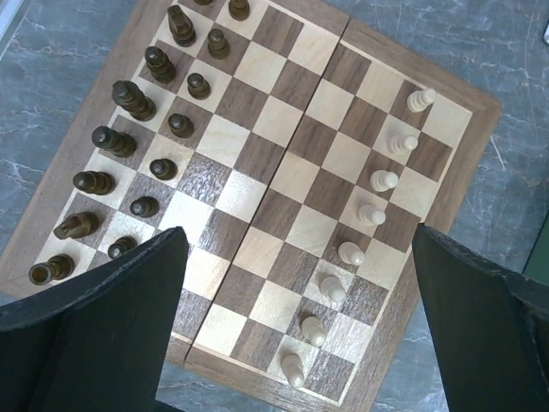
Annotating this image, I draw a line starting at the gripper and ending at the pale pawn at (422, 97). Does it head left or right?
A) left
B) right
B

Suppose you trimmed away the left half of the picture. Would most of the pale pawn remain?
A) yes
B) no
A

